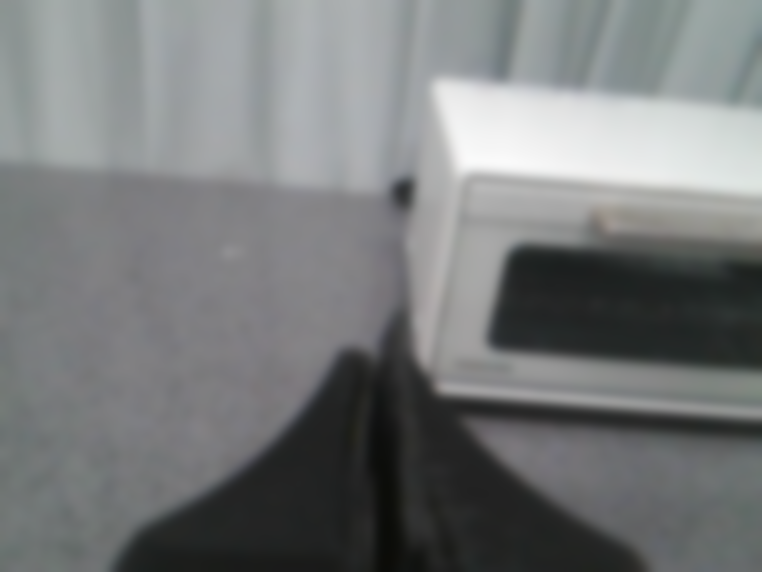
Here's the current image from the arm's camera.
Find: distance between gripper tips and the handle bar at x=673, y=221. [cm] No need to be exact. around 27 cm
